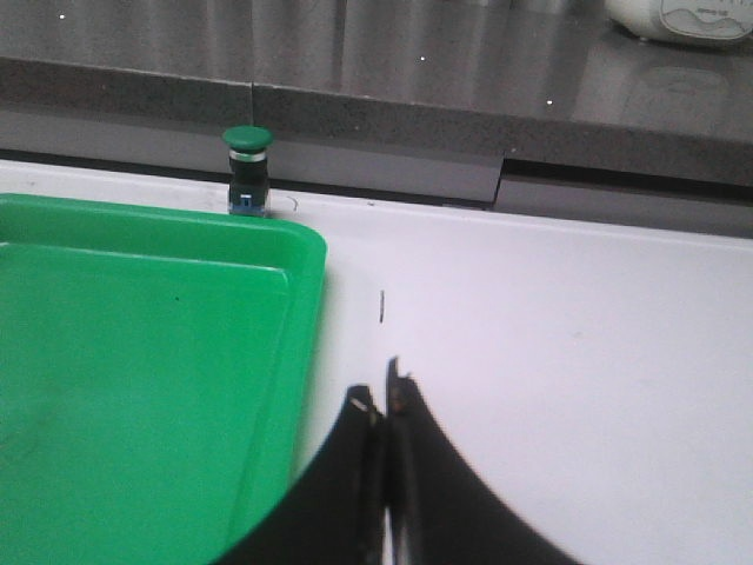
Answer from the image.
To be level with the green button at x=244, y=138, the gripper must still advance 345 mm.
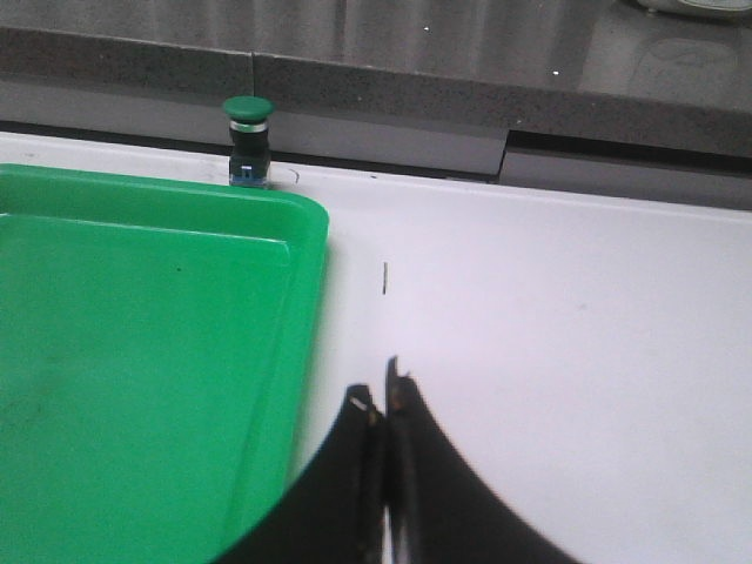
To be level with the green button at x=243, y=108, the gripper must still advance 343 mm.
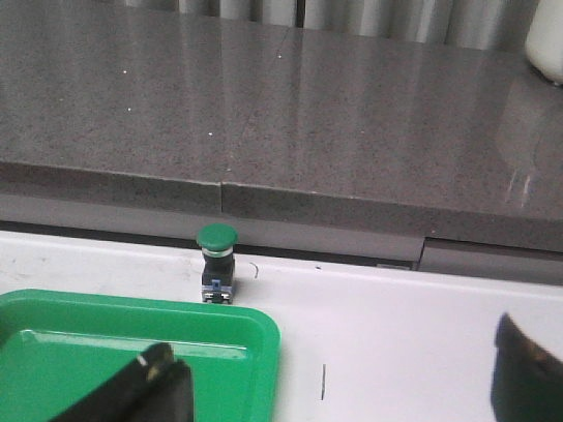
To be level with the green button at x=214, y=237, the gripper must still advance 353 mm.
